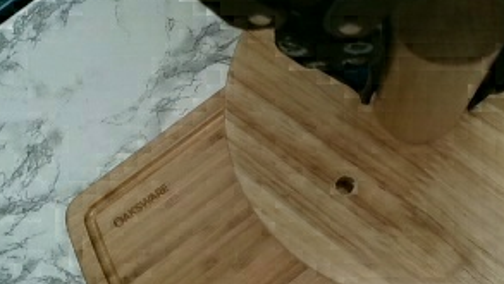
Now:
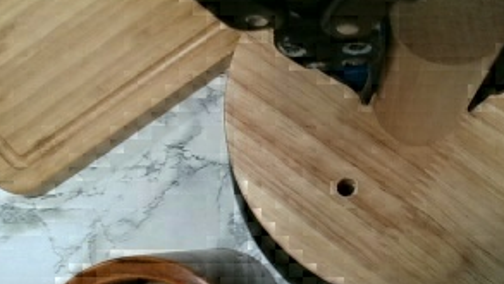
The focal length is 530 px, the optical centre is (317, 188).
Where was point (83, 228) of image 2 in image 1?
out of view
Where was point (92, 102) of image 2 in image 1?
out of view
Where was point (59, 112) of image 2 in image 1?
out of view
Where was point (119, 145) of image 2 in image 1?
out of view
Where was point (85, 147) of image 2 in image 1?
out of view
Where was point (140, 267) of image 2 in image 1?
out of view
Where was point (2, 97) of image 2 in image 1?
out of view
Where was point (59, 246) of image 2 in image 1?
out of view
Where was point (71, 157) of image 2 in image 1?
out of view
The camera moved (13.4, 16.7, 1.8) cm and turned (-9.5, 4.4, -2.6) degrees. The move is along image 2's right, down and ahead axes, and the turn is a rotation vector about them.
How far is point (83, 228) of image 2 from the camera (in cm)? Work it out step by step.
Same point in image 1: out of view, so can't triangulate
Depth by eye ≈ 36.8 cm
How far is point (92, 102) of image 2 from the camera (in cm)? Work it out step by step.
Same point in image 1: out of view, so can't triangulate
Depth by eye ≈ 35.6 cm
